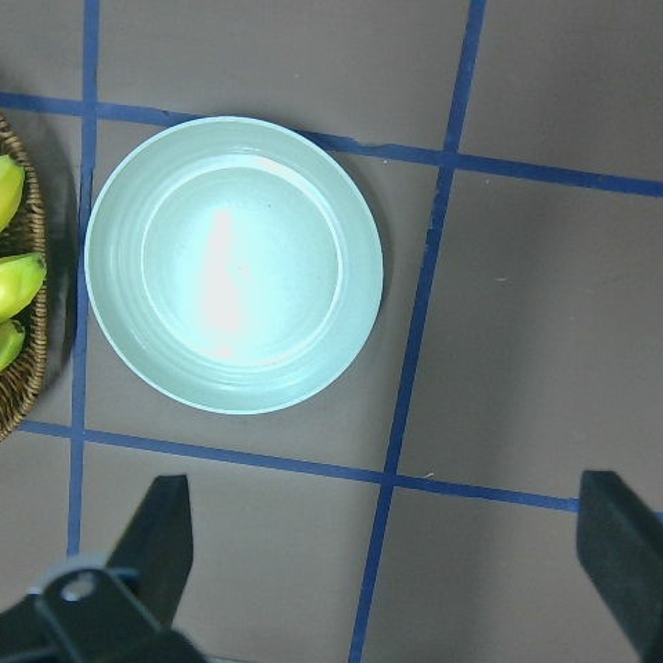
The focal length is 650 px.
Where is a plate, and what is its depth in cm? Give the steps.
Pixel: (232, 252)
Edges: (84, 265), (381, 265)
Span in pixels = 381 - 84 = 297 px
Actual span ≈ 19.6 cm
Distance from the camera = focal length * actual span / span in pixels = 650 * 19.6 / 297 = 42.9 cm
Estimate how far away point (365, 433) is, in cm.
48.0
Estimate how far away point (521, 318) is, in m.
0.45
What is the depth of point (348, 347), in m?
0.44
